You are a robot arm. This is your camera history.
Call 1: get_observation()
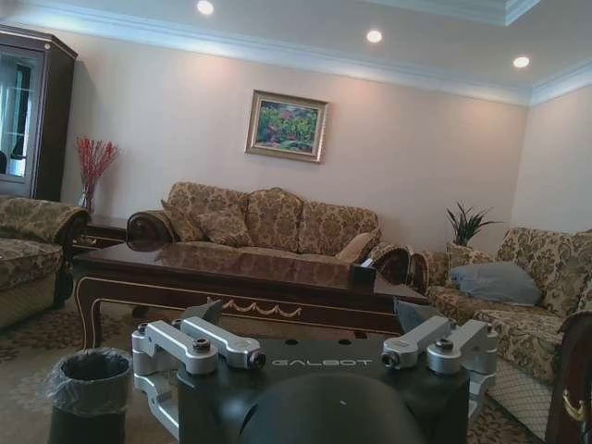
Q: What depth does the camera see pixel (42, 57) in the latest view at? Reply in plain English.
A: The depth at pixel (42, 57) in the latest view is 10.3 ft.
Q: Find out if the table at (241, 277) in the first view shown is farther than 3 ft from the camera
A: yes
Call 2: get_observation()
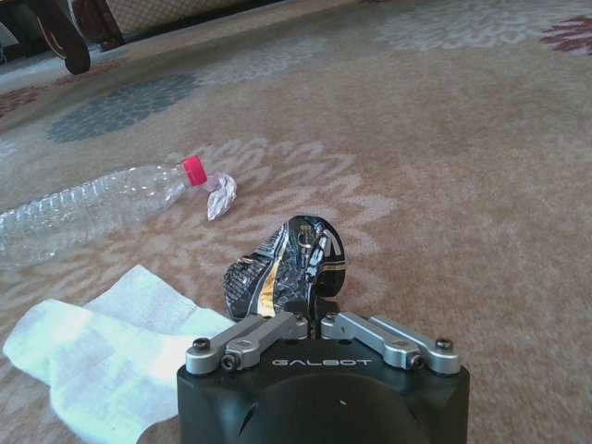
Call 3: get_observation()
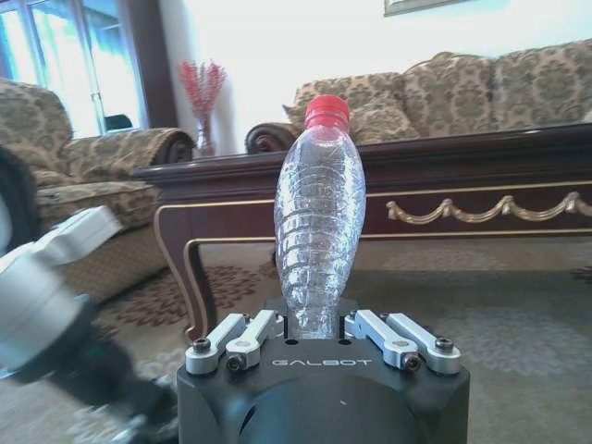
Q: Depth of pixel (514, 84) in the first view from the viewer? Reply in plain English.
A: The estimated depth of pixel (514, 84) in the first view from the camera is 12.7 ft.
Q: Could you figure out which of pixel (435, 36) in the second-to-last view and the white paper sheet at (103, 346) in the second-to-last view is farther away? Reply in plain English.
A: From the camera's viewpoint, the farther of pixel (435, 36) in the second-to-last view and the white paper sheet at (103, 346) in the second-to-last view is pixel (435, 36) in the second-to-last view.
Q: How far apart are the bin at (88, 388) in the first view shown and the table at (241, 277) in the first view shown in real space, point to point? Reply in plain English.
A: The straight-line distance between the bin at (88, 388) in the first view shown and the table at (241, 277) in the first view shown is 2.5 ft.
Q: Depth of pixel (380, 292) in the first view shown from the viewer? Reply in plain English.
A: Pixel (380, 292) in the first view shown sits 5.9 ft from the camera.
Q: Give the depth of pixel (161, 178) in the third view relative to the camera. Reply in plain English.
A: The image puts pixel (161, 178) in the third view at a depth of 2.9 ft.
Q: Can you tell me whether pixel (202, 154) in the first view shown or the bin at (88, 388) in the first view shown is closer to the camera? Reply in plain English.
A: Between pixel (202, 154) in the first view shown and the bin at (88, 388) in the first view shown, the one that comes first in depth is the bin at (88, 388) in the first view shown.
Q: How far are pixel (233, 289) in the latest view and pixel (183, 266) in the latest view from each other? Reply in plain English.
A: The vector from pixel (233, 289) in the latest view to pixel (183, 266) in the latest view has a length of 1.5 ft.
